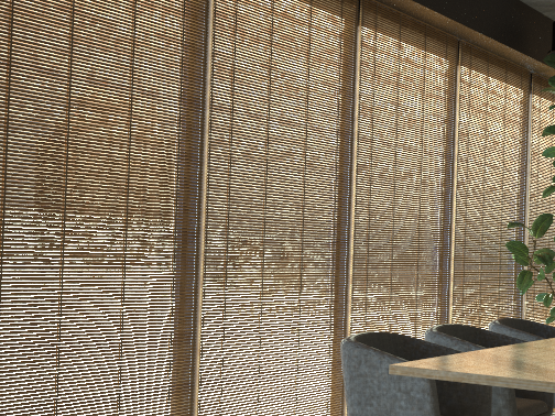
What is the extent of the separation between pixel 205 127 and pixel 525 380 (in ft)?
8.00

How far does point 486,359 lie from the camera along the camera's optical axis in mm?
4168

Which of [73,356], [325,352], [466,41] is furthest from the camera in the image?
[466,41]

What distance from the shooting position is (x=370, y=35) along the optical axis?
21.6ft

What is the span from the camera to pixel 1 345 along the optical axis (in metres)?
4.25

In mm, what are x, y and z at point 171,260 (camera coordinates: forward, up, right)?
(5063, -268, -537)

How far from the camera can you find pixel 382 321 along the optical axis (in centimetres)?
673

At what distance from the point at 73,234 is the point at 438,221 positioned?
140 inches

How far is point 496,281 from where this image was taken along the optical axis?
824 centimetres

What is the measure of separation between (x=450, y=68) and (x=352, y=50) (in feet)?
4.65

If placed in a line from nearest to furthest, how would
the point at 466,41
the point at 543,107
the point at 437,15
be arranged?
the point at 437,15 < the point at 466,41 < the point at 543,107

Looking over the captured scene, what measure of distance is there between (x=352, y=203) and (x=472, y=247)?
5.95ft

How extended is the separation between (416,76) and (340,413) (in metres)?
2.50

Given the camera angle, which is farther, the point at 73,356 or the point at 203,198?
the point at 203,198

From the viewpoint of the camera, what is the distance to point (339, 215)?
6.29m

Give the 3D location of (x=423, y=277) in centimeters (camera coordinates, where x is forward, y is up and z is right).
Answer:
(720, -52, 109)

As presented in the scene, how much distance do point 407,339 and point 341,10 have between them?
2.23 metres

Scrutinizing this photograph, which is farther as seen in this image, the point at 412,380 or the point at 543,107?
the point at 543,107

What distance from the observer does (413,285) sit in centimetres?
708

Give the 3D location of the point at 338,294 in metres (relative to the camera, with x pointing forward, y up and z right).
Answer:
(6.29, -0.56, 0.40)

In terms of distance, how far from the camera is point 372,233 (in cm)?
662

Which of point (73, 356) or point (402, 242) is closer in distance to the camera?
point (73, 356)

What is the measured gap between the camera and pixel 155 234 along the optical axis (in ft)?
16.3
